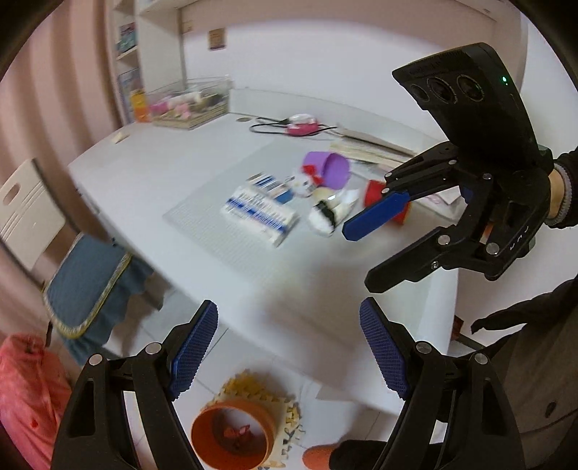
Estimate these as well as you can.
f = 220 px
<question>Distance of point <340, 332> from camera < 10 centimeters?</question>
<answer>No.</answer>
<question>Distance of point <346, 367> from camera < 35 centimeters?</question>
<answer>Yes.</answer>
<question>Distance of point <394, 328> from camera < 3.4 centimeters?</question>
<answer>No.</answer>
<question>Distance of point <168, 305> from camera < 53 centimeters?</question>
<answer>No.</answer>
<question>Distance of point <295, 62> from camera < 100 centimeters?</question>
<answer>Yes.</answer>
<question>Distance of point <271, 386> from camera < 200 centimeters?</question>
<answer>Yes.</answer>
